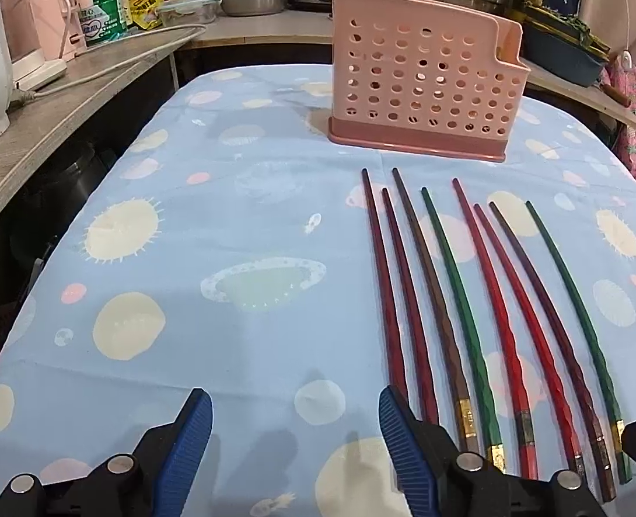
60 cm — is the surface at x=378, y=42 closer than that to the camera? yes
Find the depth of the surface at x=367, y=183. around 28.0 cm
Quick one: depth of the surface at x=502, y=312? around 19.8 cm
delta depth the surface at x=223, y=174 vs the surface at x=516, y=458? around 14.8 cm
Of the surface at x=278, y=343 and the surface at x=219, y=469, which has the smaller depth? the surface at x=219, y=469
Estimate how far the surface at x=219, y=469 lies from the surface at x=278, y=343 in the physical scene. around 7.3 cm
how far the surface at x=516, y=458 from the surface at x=367, y=183 around 21.9 cm
